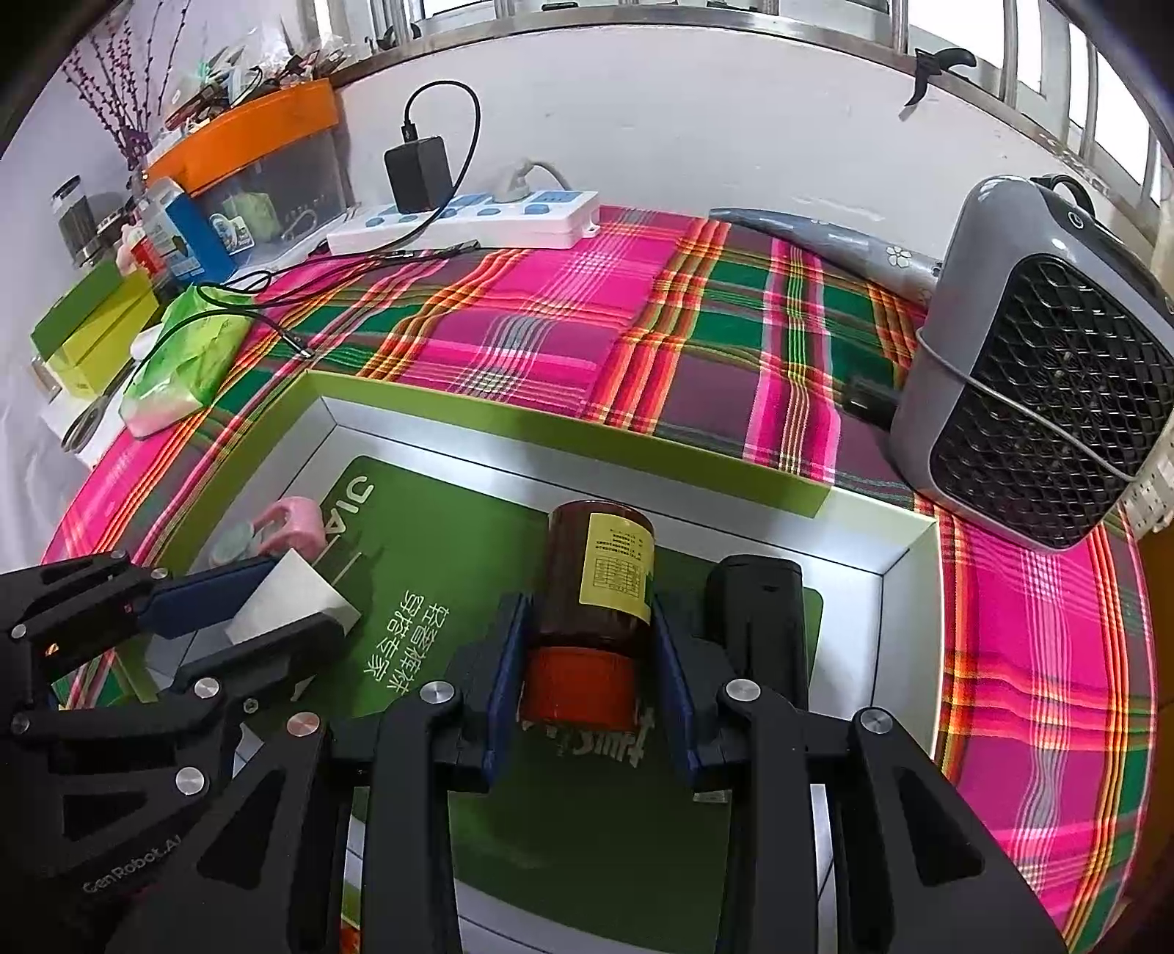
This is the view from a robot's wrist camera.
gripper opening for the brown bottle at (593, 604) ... 2.8 cm.
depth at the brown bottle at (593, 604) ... 10.1 cm.
